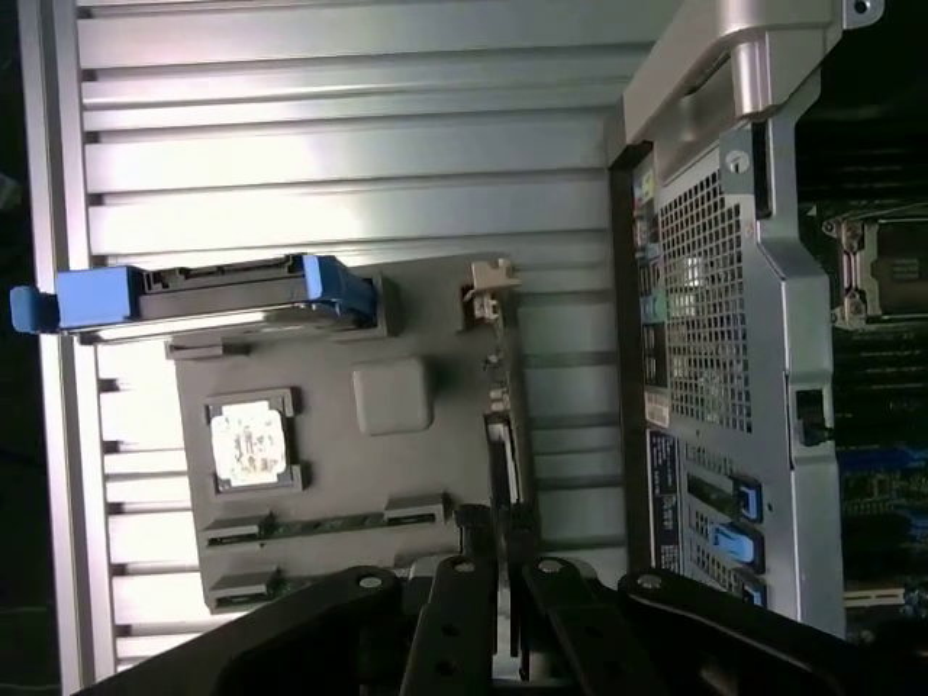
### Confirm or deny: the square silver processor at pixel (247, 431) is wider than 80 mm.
No

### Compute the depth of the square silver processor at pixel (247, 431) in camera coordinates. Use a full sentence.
The estimated depth of the square silver processor at pixel (247, 431) from the camera is 343 mm.

